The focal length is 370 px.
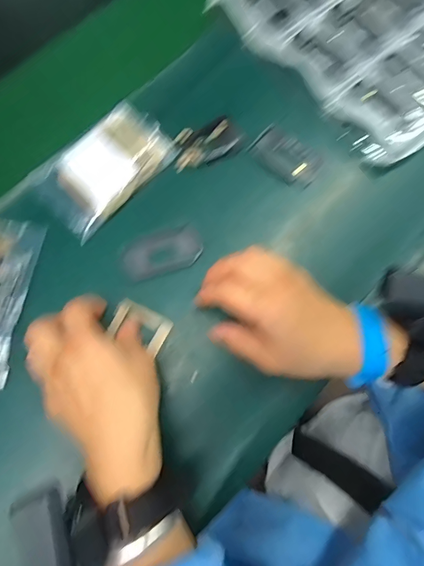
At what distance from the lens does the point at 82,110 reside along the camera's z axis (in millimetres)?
428

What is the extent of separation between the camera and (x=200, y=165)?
387 mm

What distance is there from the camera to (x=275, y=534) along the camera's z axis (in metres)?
0.39

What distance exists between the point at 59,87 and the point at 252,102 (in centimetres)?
22.4

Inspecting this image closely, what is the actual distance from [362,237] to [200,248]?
0.17 meters

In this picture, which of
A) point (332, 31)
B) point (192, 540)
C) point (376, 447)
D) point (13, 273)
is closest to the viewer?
point (192, 540)

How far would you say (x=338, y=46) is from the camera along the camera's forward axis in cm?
41.4

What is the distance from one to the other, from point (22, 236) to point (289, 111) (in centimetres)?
32.3

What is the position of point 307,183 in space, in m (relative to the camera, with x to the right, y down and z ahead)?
(0.102, -0.107, 0.388)

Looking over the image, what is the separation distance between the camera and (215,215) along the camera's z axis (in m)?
0.38

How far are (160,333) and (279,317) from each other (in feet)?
0.40

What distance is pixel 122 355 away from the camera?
0.909ft

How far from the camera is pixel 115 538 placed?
0.23 metres

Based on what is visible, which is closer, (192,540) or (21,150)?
(192,540)

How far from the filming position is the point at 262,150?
15.50 inches

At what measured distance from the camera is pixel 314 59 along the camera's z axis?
1.319 ft

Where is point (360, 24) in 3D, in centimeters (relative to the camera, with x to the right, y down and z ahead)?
(17.8, -31.0, 42.8)

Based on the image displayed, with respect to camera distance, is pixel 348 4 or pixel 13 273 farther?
pixel 348 4

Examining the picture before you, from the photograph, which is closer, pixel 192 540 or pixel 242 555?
pixel 192 540

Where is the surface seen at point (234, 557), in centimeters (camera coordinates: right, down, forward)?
(2.4, 29.2, 40.4)

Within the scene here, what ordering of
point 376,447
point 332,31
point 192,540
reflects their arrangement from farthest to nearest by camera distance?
point 332,31 → point 376,447 → point 192,540

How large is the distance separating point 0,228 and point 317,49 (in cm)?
39.4

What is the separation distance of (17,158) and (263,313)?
1.038 ft
